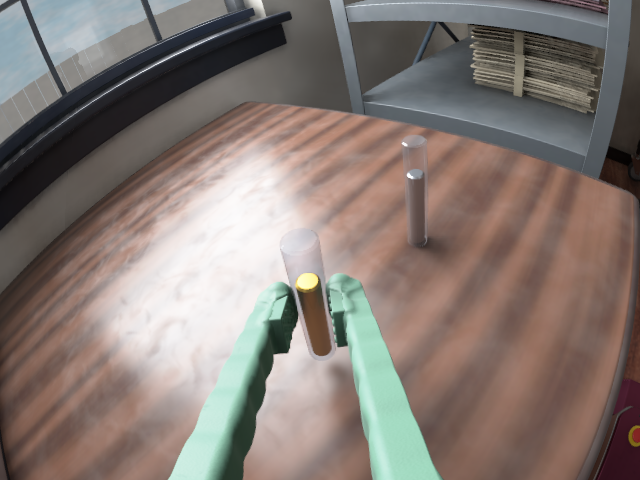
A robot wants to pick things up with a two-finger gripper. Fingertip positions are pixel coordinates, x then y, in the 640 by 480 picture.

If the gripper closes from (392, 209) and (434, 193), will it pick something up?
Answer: Yes

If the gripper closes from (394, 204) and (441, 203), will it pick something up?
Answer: Yes

